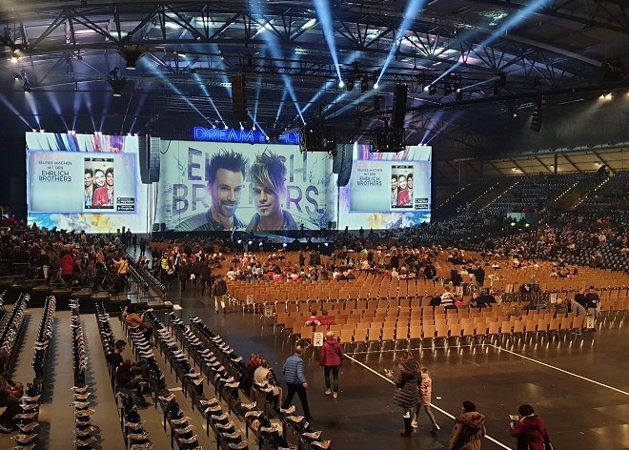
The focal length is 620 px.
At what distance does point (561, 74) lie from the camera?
32.3m

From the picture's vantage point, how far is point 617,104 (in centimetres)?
3614

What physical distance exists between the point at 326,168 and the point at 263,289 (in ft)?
75.6

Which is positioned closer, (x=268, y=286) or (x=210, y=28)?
(x=268, y=286)

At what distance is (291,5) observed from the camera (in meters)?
21.2

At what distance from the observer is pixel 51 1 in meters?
18.4

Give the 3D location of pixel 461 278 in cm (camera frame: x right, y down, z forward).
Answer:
(541, 198, 2258)

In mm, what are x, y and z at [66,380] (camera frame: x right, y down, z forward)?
(-4135, 2596, 10278)

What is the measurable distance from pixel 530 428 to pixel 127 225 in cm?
3236

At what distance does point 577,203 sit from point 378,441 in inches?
1377

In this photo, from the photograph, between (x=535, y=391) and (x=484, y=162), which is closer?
(x=535, y=391)

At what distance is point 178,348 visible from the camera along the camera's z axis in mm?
12518

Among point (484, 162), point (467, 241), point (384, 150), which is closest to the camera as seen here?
point (384, 150)

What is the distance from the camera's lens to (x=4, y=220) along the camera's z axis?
25.3m

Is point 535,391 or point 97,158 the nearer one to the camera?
point 535,391

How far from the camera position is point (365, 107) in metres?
41.9

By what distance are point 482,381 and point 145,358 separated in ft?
20.3

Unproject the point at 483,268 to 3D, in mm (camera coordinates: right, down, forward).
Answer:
(6812, 1746, 24747)

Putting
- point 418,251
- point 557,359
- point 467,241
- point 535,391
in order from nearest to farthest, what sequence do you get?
point 535,391, point 557,359, point 418,251, point 467,241

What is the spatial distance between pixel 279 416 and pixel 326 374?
7.81ft

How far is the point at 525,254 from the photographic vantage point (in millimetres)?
32279

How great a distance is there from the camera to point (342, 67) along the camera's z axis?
99.5 feet

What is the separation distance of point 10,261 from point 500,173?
131ft
